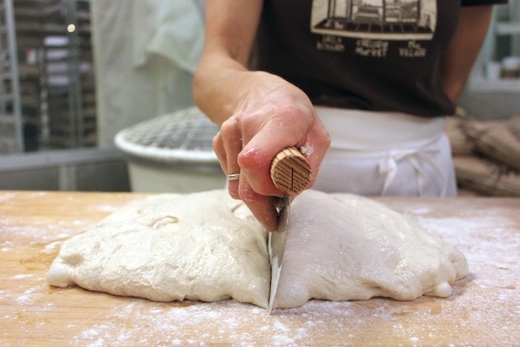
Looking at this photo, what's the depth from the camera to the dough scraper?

around 0.539 metres

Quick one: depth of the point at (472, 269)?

around 0.647 metres

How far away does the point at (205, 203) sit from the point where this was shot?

around 0.686 metres

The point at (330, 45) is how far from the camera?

around 0.761 metres

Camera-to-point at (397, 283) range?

around 0.598 metres

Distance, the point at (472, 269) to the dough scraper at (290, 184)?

around 0.203 metres

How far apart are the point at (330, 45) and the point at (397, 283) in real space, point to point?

around 0.268 metres

